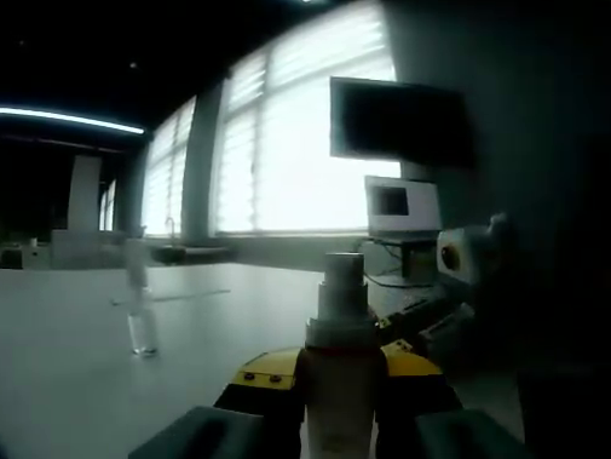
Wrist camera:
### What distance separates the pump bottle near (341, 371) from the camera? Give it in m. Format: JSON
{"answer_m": 0.09}

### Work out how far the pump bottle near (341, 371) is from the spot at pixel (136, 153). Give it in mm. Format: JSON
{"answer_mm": 5376}

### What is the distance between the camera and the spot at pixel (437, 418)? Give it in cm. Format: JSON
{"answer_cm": 5}

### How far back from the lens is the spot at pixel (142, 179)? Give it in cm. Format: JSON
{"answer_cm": 379}

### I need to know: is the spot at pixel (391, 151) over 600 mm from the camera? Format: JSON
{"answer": true}

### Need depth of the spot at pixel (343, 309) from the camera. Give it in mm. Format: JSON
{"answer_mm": 97}

